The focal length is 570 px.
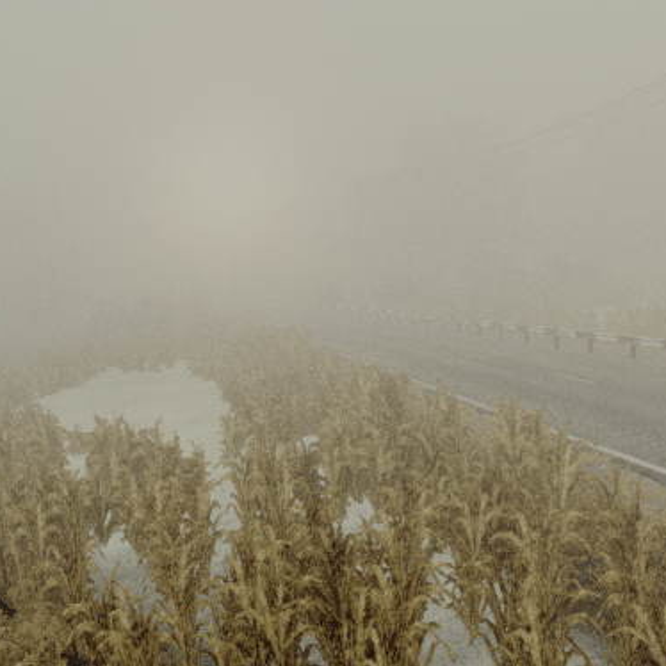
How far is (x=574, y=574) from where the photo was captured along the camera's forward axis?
7.99 m

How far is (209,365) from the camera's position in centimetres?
2651

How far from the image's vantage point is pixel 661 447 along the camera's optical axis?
11856 millimetres

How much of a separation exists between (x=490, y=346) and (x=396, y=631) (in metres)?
22.0

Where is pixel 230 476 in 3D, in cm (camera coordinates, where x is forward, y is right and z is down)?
(993, -186, 260)

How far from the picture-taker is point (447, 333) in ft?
104

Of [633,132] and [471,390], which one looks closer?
[471,390]

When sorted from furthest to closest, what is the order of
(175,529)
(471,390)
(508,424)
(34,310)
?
(34,310) > (471,390) > (508,424) > (175,529)

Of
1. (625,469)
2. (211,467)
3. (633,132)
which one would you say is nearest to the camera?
(625,469)

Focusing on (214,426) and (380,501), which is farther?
(214,426)

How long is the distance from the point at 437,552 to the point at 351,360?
1824cm

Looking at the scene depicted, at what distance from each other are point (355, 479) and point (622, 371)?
11.6 m

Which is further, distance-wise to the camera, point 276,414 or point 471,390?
point 471,390

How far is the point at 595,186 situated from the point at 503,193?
571 inches

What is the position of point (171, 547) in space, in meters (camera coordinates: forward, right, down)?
(7.61, -2.27, 3.03)

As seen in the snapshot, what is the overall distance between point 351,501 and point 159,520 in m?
4.74

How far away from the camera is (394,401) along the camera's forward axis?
12726 millimetres

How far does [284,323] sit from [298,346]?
2359 cm

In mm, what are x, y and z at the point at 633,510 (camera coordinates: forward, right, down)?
(6618, 3403, 2057)
